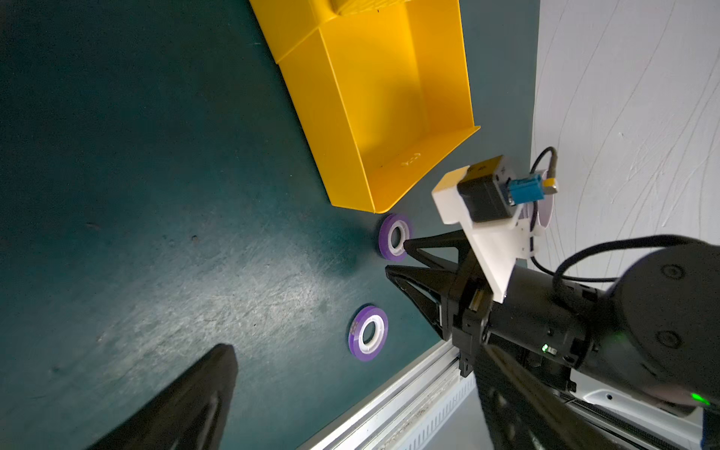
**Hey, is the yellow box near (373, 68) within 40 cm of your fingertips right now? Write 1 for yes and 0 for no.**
1

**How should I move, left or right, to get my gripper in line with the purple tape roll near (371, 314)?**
right

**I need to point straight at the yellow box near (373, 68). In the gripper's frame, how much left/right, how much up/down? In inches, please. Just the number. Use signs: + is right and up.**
[0.6, 3.9]

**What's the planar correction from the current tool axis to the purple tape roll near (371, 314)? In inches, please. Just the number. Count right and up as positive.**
[0.6, -4.8]

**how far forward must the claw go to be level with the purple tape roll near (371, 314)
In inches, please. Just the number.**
5.4

